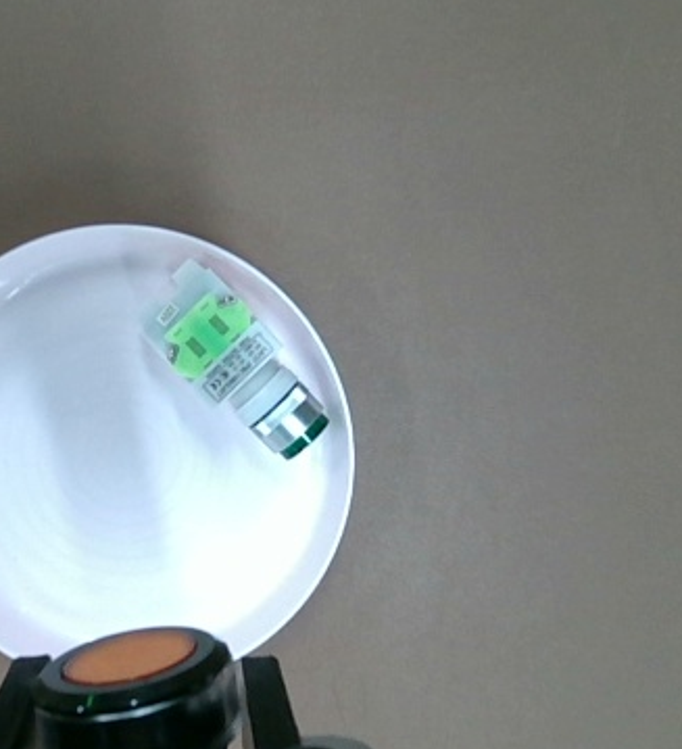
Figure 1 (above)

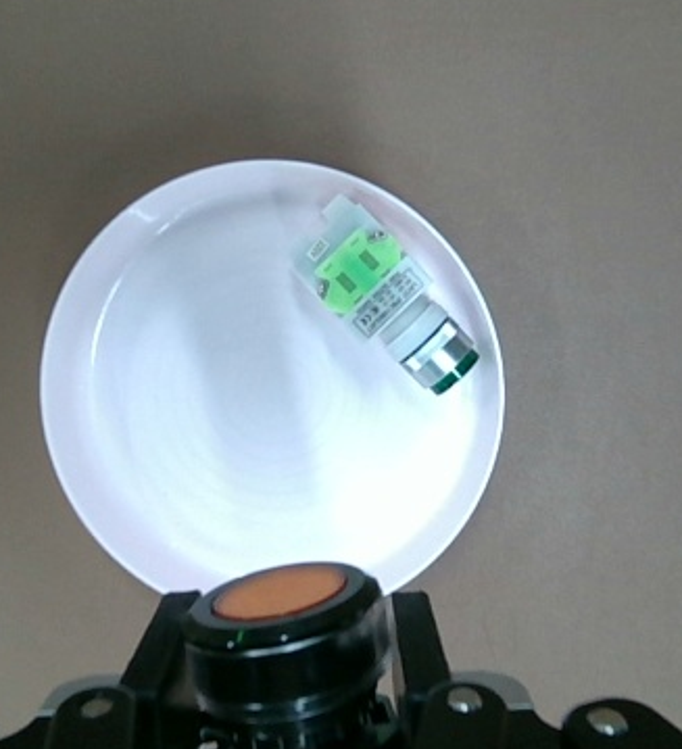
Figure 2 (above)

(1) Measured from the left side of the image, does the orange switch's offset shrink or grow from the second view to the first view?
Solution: shrink
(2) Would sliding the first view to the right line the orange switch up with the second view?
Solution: yes
